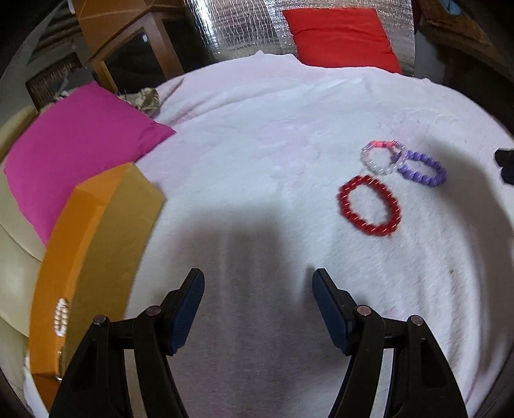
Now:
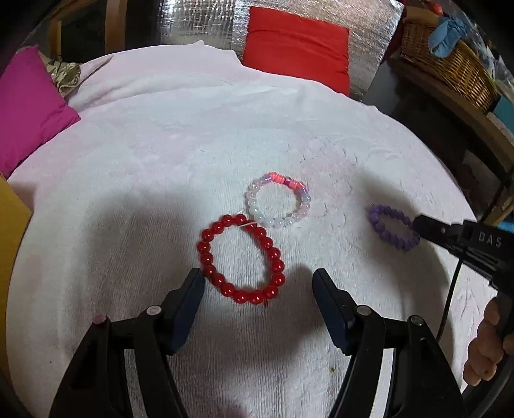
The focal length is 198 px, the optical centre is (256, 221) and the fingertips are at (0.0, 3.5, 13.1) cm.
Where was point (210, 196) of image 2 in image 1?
[339, 163]
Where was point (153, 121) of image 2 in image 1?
[265, 118]
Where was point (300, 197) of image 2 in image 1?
[399, 155]
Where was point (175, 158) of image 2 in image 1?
[300, 141]
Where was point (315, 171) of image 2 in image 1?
[403, 138]
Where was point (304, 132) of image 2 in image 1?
[385, 111]
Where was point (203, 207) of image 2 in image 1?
[337, 171]
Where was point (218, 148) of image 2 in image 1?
[329, 130]
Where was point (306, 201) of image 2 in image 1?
[404, 157]
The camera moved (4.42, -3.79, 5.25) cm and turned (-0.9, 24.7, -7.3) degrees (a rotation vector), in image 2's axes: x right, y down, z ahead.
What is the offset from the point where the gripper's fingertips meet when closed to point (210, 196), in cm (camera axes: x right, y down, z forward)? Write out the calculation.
Same point in image 1: (339, 163)
Lens distortion: too large to triangulate
Depth: about 15.0 cm
Right of the camera = (x - centre x) * depth / focal length = (210 - 256) * 15.0 / 198 = -3.5 cm
Down from the camera = (y - centre y) * depth / focal length = (196 - 221) * 15.0 / 198 = -1.9 cm
Offset = (right, down, depth) - fingertips = (-3.5, -1.9, 15.0) - (0.0, 3.5, 13.1) = (-3.5, -5.4, 1.9) cm
Would closing now pinch that exact spot? no
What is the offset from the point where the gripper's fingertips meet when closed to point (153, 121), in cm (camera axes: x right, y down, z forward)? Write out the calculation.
Same point in image 1: (265, 118)
Lens distortion: too large to triangulate
Depth: about 20.4 cm
Right of the camera: about -13.2 cm
Down from the camera: about -12.7 cm
Offset = (right, down, depth) - fingertips = (-13.2, -12.7, 20.4) - (0.0, 3.5, 13.1) = (-13.2, -16.2, 7.3) cm
Would closing now pinch that exact spot? no
